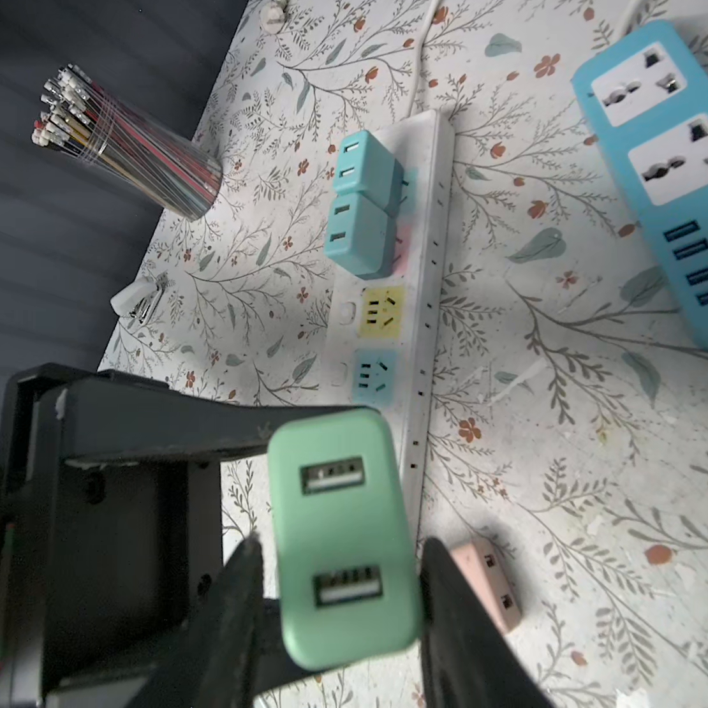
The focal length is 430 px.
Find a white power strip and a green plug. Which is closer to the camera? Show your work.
White power strip: at (393, 334), depth: about 28.4 cm
Green plug: at (347, 562), depth: about 7.8 cm
Depths: 7.8 < 28.4
Closer to the camera: green plug
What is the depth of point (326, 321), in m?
0.370
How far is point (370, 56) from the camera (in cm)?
42.3
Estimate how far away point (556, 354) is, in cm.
24.5
